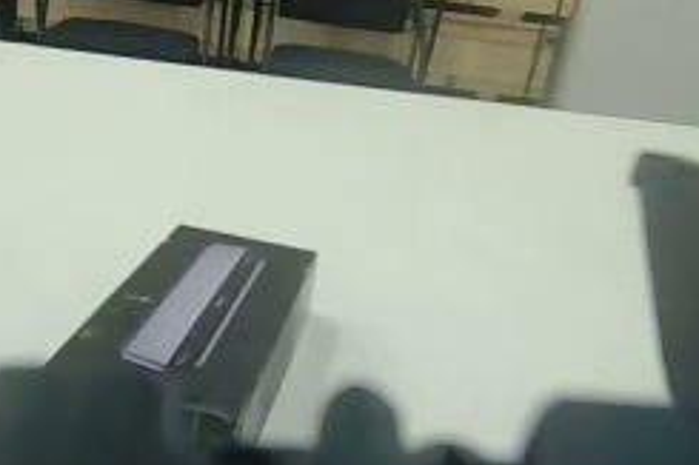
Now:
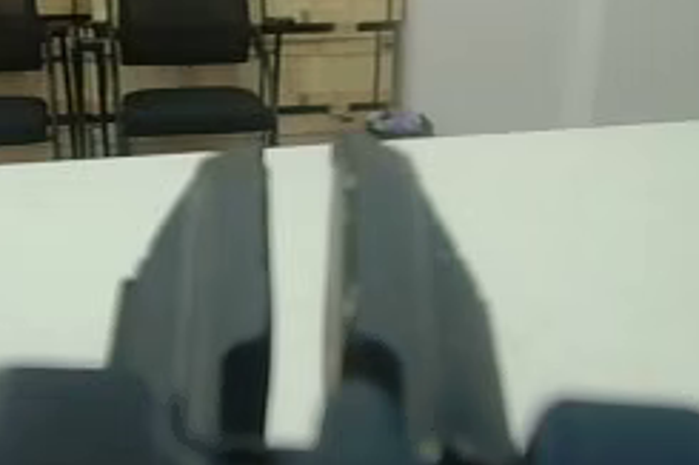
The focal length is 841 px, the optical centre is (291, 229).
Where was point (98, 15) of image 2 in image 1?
out of view
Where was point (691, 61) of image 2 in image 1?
out of view
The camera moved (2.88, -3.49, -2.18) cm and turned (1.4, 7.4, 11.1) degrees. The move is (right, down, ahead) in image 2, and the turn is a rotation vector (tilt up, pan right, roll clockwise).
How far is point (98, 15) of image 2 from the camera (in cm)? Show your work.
In image 1: out of view, so can't triangulate
Depth: about 268.8 cm
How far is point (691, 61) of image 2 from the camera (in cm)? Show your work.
In image 1: out of view, so can't triangulate
Depth: about 275.9 cm
